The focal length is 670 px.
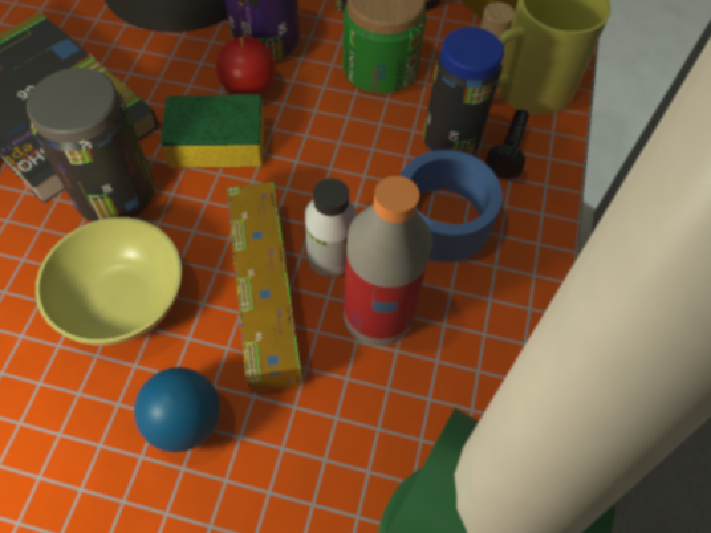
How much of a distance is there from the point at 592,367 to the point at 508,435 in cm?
7.1

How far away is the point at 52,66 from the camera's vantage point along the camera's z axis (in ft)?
2.35

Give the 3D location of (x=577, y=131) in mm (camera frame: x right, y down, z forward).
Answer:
(238, -144, 732)

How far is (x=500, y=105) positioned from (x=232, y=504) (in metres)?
0.50

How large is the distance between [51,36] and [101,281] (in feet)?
1.04

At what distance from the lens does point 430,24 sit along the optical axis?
2.657 ft

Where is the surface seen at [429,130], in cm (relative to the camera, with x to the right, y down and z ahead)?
(7.5, -13.8, 68.7)

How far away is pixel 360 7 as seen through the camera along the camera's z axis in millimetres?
677

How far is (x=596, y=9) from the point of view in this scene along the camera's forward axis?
2.277 ft

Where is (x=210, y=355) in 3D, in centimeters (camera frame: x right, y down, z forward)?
(-12.8, 7.9, 58.5)

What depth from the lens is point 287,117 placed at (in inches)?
28.67

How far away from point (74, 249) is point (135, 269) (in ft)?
0.19

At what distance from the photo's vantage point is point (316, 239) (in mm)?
580

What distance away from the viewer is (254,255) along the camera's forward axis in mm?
591

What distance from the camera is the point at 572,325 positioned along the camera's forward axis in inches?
9.75

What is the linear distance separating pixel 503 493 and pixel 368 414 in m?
0.26

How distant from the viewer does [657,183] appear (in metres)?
0.20
